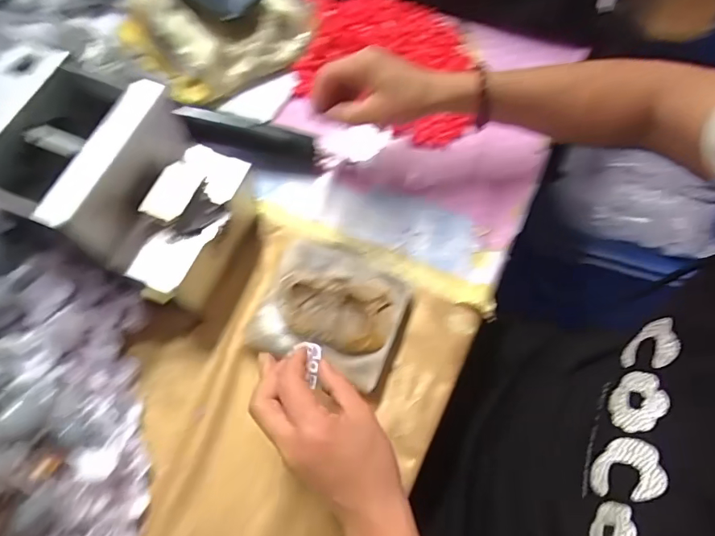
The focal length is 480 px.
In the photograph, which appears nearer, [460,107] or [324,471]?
[324,471]

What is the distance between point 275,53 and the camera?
53.8cm

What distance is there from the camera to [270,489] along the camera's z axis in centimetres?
37.5

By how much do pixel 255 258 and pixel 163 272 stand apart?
0.341 feet

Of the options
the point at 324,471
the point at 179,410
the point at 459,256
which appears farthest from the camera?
the point at 459,256

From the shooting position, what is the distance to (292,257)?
0.430 m

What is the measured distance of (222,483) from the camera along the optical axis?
378 mm

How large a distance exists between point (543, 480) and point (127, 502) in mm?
313

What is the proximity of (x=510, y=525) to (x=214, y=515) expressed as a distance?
22.4cm

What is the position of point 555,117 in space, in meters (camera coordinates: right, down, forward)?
(0.177, -0.134, 0.430)

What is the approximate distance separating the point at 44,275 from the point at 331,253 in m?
0.234

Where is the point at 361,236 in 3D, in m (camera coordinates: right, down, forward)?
(0.004, -0.031, 0.473)

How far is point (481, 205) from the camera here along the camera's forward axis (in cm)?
49.6

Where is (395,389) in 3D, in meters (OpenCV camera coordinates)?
(0.033, 0.105, 0.415)

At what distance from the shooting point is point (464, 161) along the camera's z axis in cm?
51.7

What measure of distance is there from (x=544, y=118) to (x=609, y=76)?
6.1 centimetres

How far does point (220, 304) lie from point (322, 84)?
0.711 ft

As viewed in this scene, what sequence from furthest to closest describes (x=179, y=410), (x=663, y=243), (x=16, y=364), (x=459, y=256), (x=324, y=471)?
(x=663, y=243) → (x=459, y=256) → (x=179, y=410) → (x=16, y=364) → (x=324, y=471)

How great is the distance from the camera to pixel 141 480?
0.372m

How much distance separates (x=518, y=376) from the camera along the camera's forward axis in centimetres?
48.4

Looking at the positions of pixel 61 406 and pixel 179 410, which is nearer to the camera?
pixel 61 406

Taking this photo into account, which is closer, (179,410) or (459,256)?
(179,410)

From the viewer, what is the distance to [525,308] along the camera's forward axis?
3.531 ft
